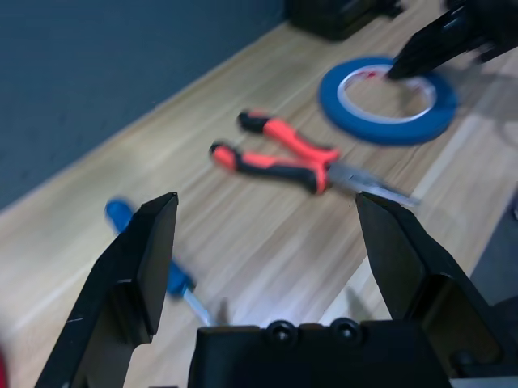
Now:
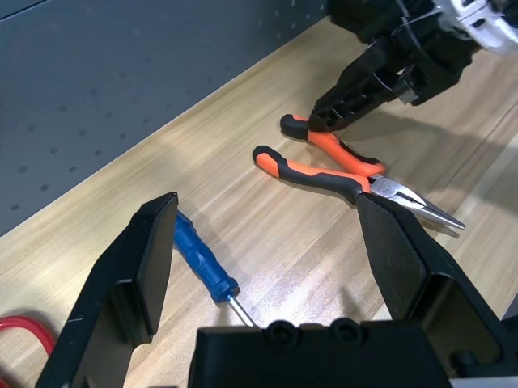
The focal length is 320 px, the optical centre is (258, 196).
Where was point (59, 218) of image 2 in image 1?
[11, 226]
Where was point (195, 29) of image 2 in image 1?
[148, 33]
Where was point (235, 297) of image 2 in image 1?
[192, 291]
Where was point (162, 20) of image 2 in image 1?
[112, 24]
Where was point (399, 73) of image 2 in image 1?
moved
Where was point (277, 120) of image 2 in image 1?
[234, 118]
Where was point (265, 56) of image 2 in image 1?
[223, 62]
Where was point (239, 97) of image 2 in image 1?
[197, 100]
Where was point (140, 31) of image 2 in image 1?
[89, 33]
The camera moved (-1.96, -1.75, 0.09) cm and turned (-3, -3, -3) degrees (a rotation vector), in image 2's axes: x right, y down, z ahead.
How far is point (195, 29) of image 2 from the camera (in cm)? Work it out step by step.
Match in image 1: (148, 33)
Lens distortion: small
Without the rotation = (148, 33) rotated by (3, 3, 3) degrees = (173, 9)
Disparity in x = 173 − 195 = -22 px
Pixels from centre = 173 − 258 = -85 px
Depth = (focal length × move right − pixels from centre × move ahead) / disparity = (320 × (-1.96) − (-85) × 0.09) / (-22) = (-627.2 − (-7.65)) / (-22) = -619.55 / (-22) = 28.2 cm
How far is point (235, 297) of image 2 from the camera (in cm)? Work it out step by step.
Match in image 1: (192, 291)
Lens distortion: small
Without the rotation = (192, 291) rotated by (3, 3, 3) degrees = (206, 269)
Disparity in x = 206 − 235 = -29 px
Pixels from centre = 206 − 258 = -52 px
Depth = (focal length × move right − pixels from centre × move ahead) / disparity = (320 × (-1.96) − (-52) × 0.09) / (-29) = (-627.2 − (-4.68)) / (-29) = -622.52 / (-29) = 21.5 cm
